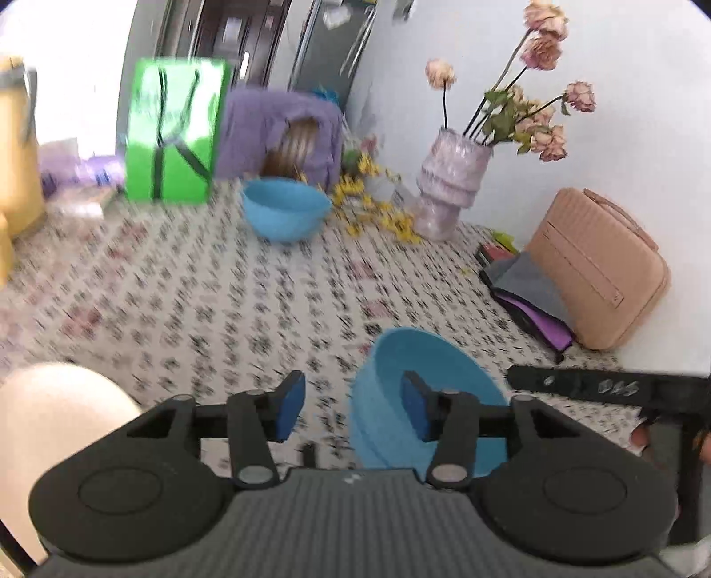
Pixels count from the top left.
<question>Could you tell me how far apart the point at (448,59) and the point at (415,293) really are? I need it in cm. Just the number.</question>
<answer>137.4</answer>
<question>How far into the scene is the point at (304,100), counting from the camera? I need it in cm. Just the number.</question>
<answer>107.7</answer>
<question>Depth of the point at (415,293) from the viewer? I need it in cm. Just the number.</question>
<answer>51.6</answer>
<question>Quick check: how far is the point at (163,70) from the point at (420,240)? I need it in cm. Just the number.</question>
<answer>60.2</answer>
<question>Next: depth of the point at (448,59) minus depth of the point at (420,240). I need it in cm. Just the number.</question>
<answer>55.8</answer>
